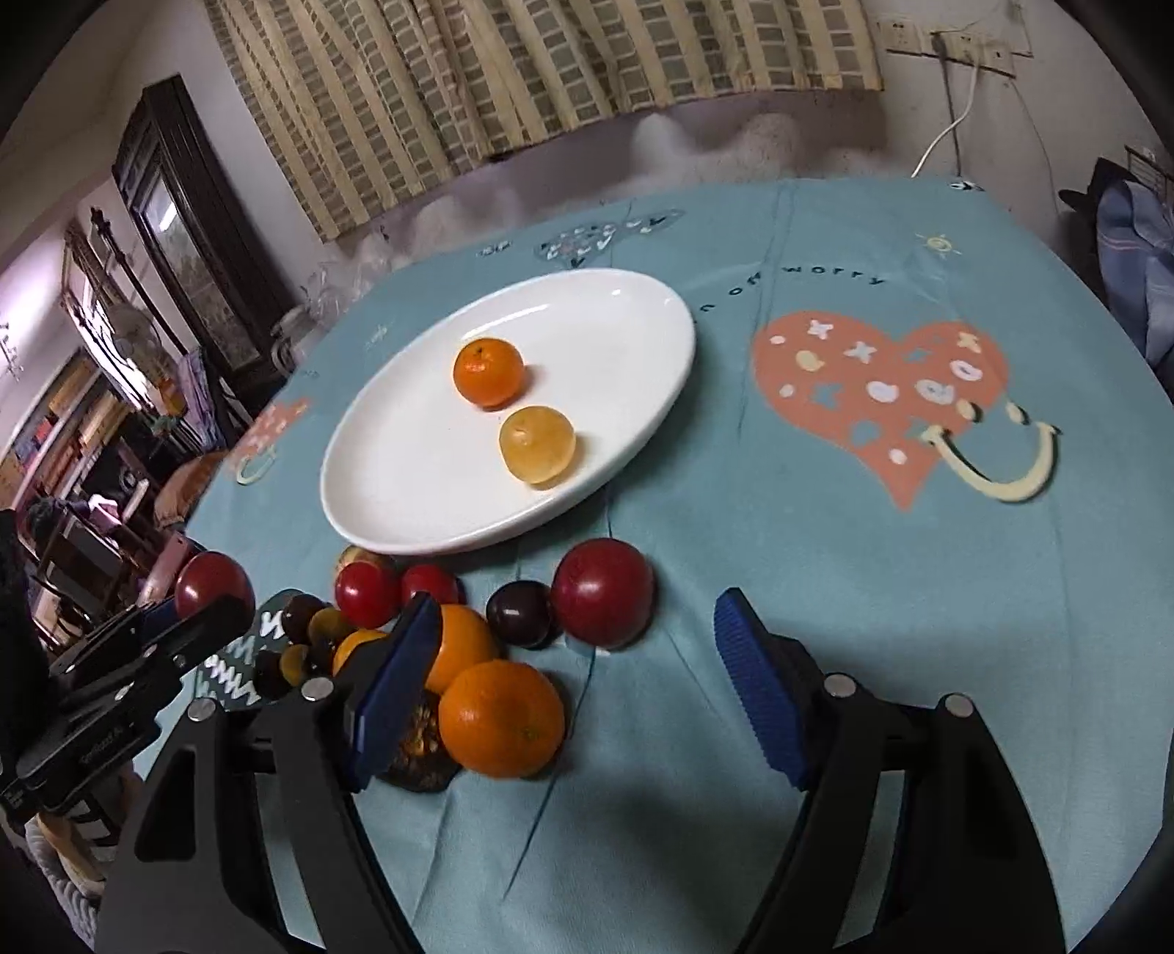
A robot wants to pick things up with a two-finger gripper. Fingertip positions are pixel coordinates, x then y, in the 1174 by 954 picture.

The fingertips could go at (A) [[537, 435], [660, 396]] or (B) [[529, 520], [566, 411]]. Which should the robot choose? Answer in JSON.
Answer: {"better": "B", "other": "finger_hits_object"}

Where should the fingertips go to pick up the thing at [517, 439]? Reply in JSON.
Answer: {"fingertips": [[486, 473], [616, 453]]}

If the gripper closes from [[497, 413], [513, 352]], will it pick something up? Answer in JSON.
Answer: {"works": true}

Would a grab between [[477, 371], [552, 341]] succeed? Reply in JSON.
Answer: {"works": false, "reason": "slips"}

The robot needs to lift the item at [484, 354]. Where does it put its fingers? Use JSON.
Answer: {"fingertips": [[453, 398], [540, 365]]}

